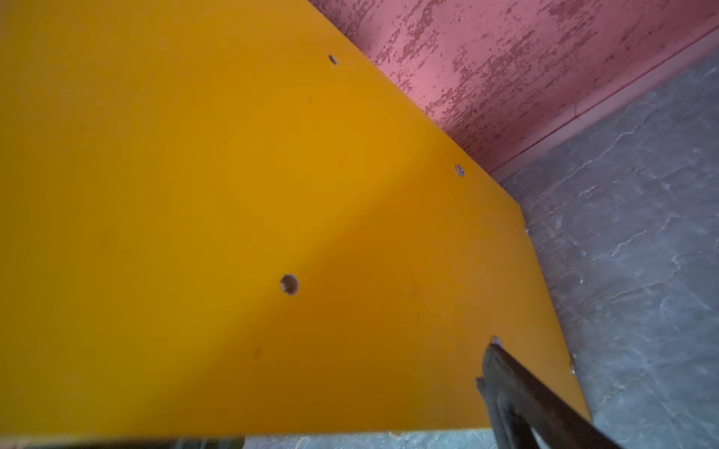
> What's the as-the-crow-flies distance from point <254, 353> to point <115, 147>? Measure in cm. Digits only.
6.0
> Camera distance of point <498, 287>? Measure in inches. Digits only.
7.1
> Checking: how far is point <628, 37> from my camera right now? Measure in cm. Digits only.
24.3
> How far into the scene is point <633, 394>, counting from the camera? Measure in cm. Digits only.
18.7
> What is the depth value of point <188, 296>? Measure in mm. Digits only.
62
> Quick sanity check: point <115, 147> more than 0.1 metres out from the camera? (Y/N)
N.
